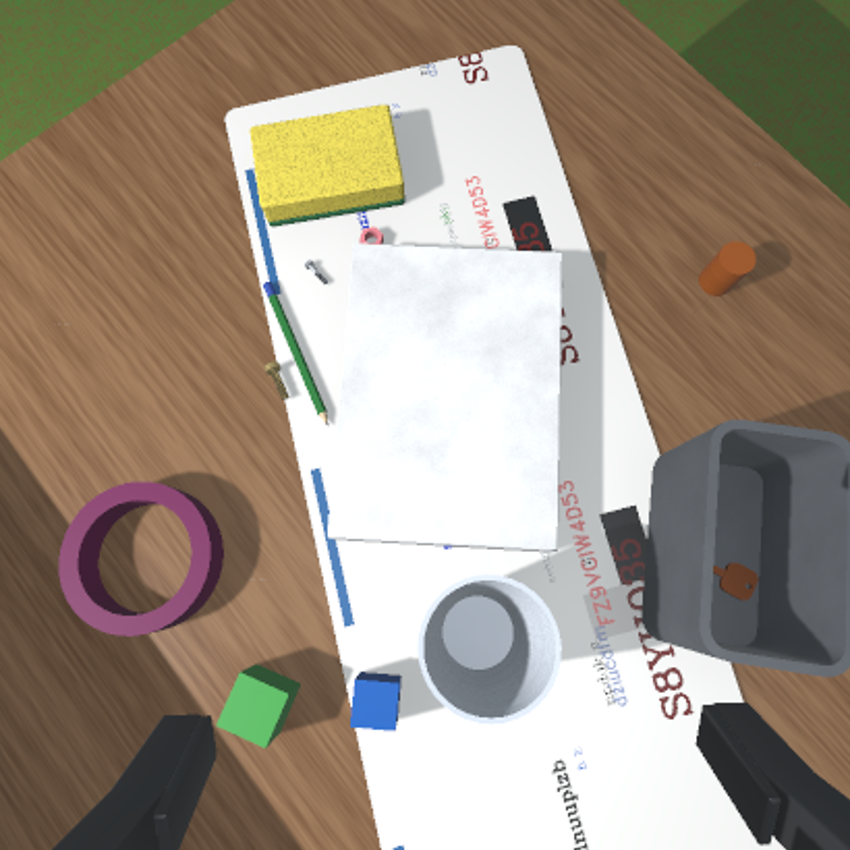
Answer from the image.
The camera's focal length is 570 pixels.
To center on the block at pixel [376, 701], the arm must translate left.
Compared with the fingertips, the cup at pixel [490, 649] sits off to the side by 4 cm right.
To line up with the bin at pixel [761, 531], the gripper must shift right.
